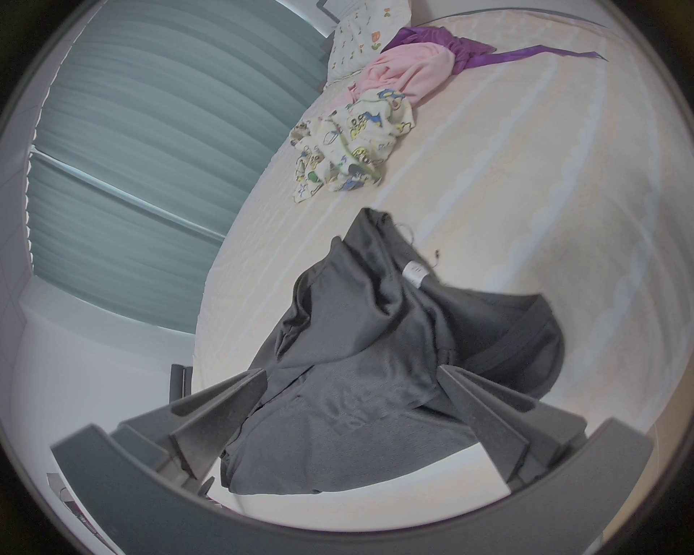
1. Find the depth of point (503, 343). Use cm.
Roughly 8.7 centimetres.
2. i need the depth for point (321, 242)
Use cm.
Estimated at 26.5 centimetres.
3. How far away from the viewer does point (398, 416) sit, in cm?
About 11.4 centimetres.
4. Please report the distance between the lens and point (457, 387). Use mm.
I'd estimate 69 millimetres.
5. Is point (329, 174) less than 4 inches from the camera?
No.
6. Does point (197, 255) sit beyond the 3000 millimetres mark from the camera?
No.
